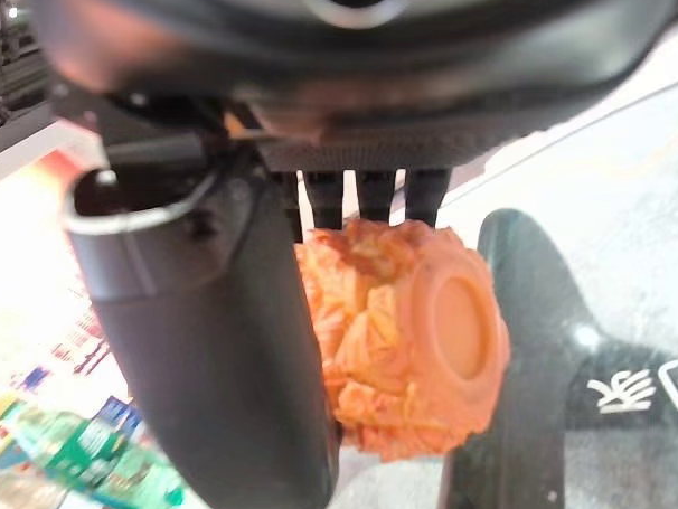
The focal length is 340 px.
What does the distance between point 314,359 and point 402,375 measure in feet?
0.082

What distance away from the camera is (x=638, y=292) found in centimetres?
14.4

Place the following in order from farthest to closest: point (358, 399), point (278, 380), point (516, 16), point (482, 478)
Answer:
point (482, 478)
point (358, 399)
point (278, 380)
point (516, 16)

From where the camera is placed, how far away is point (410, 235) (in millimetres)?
100

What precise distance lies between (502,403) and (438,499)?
0.174ft

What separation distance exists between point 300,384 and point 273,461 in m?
0.019

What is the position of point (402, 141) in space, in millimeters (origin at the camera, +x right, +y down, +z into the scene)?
(12, -21, 62)

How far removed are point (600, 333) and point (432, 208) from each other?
9.8cm

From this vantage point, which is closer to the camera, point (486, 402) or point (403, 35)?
point (403, 35)

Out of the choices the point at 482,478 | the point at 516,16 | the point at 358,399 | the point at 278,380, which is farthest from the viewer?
the point at 482,478

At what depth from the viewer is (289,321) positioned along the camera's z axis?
2.46 inches

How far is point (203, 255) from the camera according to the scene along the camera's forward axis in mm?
48

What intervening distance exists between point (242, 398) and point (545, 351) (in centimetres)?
15.3

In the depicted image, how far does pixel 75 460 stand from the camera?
1.044 ft

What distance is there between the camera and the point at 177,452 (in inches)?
2.52

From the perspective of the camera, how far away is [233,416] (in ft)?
0.201

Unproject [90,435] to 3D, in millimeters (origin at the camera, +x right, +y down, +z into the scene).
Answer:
(-250, 182, 335)

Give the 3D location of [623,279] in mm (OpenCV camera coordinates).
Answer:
(131, 11, 154)

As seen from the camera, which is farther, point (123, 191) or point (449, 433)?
point (449, 433)

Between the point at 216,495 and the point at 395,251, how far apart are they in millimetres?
73

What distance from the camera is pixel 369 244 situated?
3.99 inches

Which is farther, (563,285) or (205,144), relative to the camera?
(563,285)

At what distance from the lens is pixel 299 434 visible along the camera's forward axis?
71 mm
